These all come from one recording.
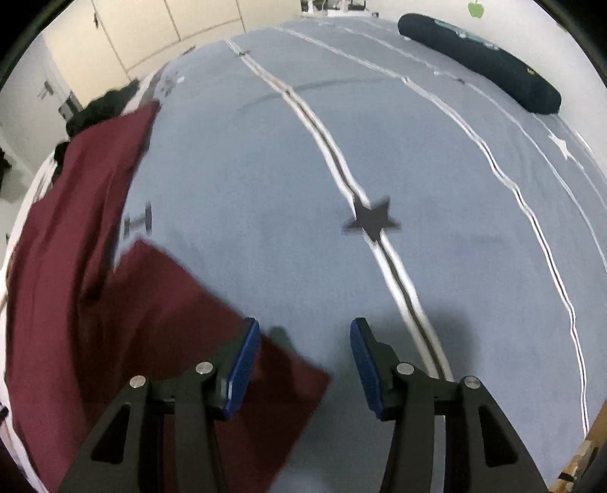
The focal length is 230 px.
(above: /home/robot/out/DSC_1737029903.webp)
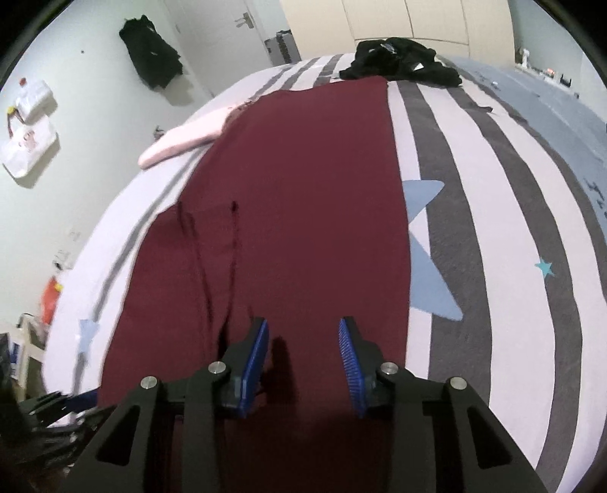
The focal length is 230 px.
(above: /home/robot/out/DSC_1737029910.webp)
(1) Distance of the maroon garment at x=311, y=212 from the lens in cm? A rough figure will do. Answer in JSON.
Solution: {"answer_cm": 19}
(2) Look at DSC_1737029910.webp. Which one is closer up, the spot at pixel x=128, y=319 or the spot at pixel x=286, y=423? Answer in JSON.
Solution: {"answer": "spot at pixel x=286, y=423"}
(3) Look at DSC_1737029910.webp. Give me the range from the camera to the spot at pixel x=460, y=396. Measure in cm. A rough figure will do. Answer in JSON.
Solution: {"answer_cm": 6}
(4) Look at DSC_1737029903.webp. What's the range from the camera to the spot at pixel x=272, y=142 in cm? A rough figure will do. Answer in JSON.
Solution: {"answer_cm": 20}
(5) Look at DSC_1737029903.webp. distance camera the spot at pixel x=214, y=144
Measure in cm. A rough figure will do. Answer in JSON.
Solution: {"answer_cm": 21}
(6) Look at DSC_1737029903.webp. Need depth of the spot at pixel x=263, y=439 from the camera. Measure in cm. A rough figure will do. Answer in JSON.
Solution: {"answer_cm": 10}
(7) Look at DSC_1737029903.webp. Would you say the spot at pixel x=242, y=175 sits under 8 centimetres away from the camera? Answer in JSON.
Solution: {"answer": false}
